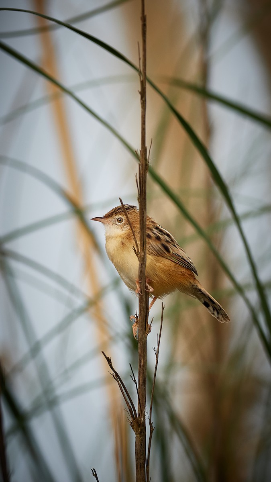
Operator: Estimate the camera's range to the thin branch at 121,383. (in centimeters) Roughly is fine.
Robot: Around 26cm.
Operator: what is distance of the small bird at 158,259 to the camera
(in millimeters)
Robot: Somewhere near 325mm.
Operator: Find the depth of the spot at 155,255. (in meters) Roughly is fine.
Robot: I'd estimate 0.33m.
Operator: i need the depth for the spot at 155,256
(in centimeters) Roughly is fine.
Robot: Looks like 33cm.
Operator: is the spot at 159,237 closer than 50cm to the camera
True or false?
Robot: true
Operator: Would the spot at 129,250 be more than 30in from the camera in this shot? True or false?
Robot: false
